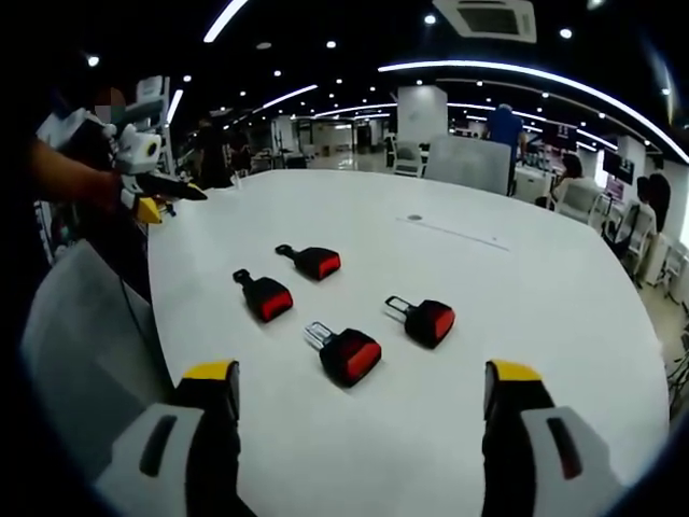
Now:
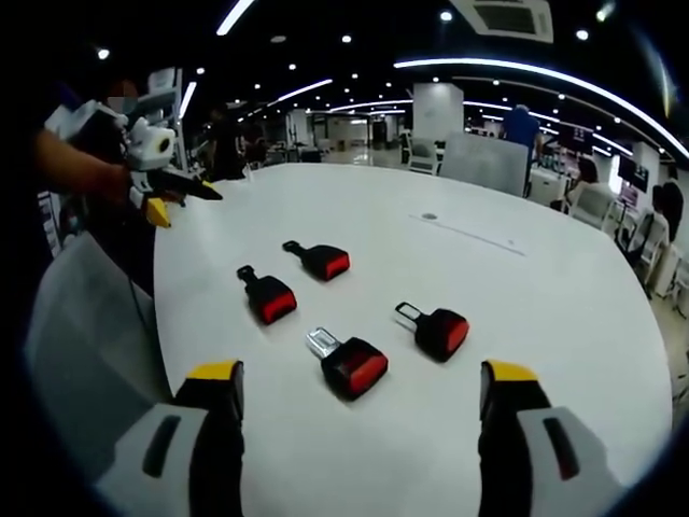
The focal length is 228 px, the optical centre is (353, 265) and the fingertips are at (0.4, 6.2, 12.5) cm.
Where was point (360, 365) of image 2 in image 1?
[355, 354]
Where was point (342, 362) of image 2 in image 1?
[339, 352]
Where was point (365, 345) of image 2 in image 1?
[359, 334]
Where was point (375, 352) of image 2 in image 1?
[369, 341]
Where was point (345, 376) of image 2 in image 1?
[342, 364]
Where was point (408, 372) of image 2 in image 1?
[400, 358]
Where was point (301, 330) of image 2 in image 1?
[299, 325]
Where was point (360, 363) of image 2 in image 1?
[355, 352]
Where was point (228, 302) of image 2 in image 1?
[226, 303]
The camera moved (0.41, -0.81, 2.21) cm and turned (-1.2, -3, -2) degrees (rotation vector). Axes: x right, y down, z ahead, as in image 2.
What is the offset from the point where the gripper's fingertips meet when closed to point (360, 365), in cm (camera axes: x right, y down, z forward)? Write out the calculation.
In image 1: (355, 354)
Lens distortion: too large to triangulate
Depth by eye ≈ 18.1 cm
Right of the camera ≈ 0.6 cm
Down from the camera ≈ 8.6 cm
Offset = (right, down, depth) - fingertips = (0.6, 8.6, 18.1) - (0.4, 6.2, 12.5) = (0.2, 2.4, 5.6) cm
Between the fingers? no
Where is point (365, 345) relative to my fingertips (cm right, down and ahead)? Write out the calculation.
In image 1: (359, 334)
Lens distortion: small
Without the rotation = (359, 334) rotated by (1.2, 3, 2) degrees = (369, 329)
Parallax in y = 329 - 345 = -16 px
Pixels from centre = 329 - 265 = 64 px
Depth = (focal length × move down - pixels from centre × move ahead) / parallax = (228 × (-0.81) - 64 × 2.21) / (-16) = (-184.68 - 141.44) / (-16) = -326.12 / (-16) = 20.4 cm
Right of the camera ≈ 1.1 cm
Down from the camera ≈ 7.5 cm
Offset = (right, down, depth) - fingertips = (1.1, 7.5, 20.4) - (0.4, 6.2, 12.5) = (0.7, 1.3, 7.9) cm
Between the fingers? no
